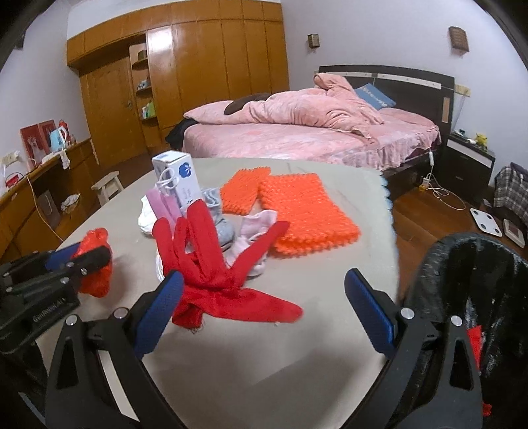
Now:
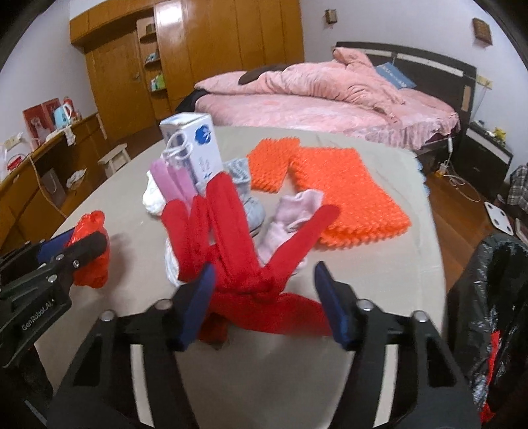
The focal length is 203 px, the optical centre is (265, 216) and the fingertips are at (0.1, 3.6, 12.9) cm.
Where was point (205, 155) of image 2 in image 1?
[187, 186]
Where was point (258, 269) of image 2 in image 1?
[225, 270]
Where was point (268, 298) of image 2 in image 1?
[232, 292]
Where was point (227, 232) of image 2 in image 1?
[202, 243]
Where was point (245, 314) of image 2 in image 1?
[215, 305]
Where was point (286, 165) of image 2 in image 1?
[256, 192]
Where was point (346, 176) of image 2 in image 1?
[305, 197]
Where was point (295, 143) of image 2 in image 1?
[266, 171]
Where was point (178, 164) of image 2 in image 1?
[167, 192]
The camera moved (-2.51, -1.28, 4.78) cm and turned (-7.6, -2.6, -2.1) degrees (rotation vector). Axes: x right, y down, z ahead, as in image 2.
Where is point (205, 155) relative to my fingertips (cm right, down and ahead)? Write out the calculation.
Match in image 1: (187, 186)
Lens distortion: small
Without the rotation = (187, 186) rotated by (7.6, 2.6, 2.1) degrees = (197, 156)
Parallax in x = 197 − 205 = -8 px, too small to triangulate
Depth by eye ≈ 17.5 cm
Right of the camera ≈ -5.5 cm
Down from the camera ≈ -5.6 cm
From the fingertips = (right, down, depth) − fingertips = (-5.5, -5.6, 17.5) − (0.1, 3.6, 12.9) = (-5.6, -9.2, 4.6) cm
Between the fingers? no
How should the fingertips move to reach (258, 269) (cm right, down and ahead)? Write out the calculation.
Match in image 1: (225, 270)
Lens distortion: small
Without the rotation = (225, 270) rotated by (7.6, 2.6, 2.1) degrees = (234, 240)
Parallax in y = 240 − 269 = -29 px
Pixels from centre = 240 − 216 = 24 px
Depth = (focal length × move down − pixels from centre × move ahead) / parallax = (203 × (-1.28) − 24 × 4.78) / (-29) = (-259.84 − 114.72) / (-29) = -374.56 / (-29) = 12.9 cm
Right of the camera = (x − centre x) × depth / focal length = (258 − 265) × 12.9 / 203 = -0.4 cm
Down from the camera = (y − centre y) × depth / focal length = (269 − 216) × 12.9 / 203 = 3.4 cm
From the fingertips = (right, down, depth) − fingertips = (-0.4, 3.4, 12.9) − (0.1, 3.6, 12.9) = (-0.5, -0.2, 0.0) cm
Between the fingers? yes
